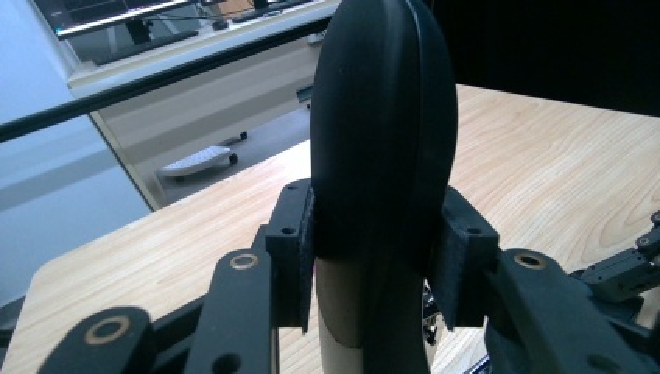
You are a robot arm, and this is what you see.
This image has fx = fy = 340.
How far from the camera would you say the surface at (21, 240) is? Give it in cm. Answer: Somewhere near 121.6 cm.
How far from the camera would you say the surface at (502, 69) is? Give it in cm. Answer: Somewhere near 139.8 cm.
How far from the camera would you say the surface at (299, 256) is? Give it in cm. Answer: Somewhere near 7.6 cm.
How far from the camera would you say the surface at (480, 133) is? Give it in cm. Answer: Somewhere near 51.6 cm.
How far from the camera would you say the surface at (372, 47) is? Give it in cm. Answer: Somewhere near 7.2 cm.
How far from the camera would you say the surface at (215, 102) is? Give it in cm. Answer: Somewhere near 147.0 cm.
